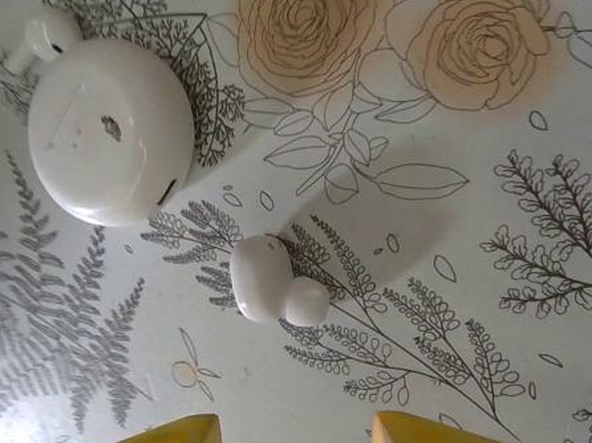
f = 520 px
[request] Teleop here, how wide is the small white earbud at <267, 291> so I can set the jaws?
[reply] 2 cm
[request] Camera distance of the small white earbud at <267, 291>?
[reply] 12 cm
